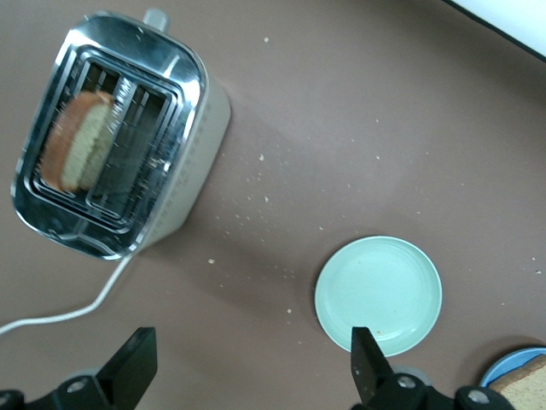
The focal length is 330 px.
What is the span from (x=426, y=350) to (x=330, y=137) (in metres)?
0.390

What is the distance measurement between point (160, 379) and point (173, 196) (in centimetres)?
36.6

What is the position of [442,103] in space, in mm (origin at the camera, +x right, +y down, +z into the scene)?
(257, -162, 506)

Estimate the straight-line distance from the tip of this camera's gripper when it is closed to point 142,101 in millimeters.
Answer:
288

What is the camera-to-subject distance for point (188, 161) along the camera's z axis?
372mm

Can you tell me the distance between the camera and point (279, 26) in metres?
0.497

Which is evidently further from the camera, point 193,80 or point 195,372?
point 195,372

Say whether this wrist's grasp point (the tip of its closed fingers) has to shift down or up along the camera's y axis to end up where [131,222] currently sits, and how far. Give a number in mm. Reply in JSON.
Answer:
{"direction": "up", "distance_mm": 48}

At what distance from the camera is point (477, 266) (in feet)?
1.750

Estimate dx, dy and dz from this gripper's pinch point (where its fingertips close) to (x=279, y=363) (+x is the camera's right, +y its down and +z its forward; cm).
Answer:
(1.6, 19.9, 39.3)

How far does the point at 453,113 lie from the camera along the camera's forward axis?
0.507 metres

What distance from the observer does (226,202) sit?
0.527 metres

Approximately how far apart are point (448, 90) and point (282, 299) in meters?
0.418

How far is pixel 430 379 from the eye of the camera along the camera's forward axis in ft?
1.825

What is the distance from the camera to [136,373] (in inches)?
5.10

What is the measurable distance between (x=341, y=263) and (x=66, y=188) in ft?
1.272

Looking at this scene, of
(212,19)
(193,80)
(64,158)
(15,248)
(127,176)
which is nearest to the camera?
(64,158)

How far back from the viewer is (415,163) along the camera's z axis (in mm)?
517

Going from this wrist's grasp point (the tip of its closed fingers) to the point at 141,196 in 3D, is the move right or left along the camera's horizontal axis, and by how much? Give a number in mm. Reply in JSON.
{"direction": "left", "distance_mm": 131}

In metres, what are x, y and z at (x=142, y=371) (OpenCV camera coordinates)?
(-0.055, 0.067, 0.135)

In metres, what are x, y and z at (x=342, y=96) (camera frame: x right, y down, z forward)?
(0.102, -0.173, 0.507)

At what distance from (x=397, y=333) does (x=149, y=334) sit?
49.8cm

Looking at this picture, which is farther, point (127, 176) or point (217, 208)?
point (217, 208)

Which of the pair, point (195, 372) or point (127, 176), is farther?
point (195, 372)

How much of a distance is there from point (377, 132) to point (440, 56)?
5.78 inches

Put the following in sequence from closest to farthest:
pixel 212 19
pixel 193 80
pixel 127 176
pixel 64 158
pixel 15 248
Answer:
pixel 64 158, pixel 193 80, pixel 127 176, pixel 212 19, pixel 15 248

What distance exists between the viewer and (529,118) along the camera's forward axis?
0.506 meters
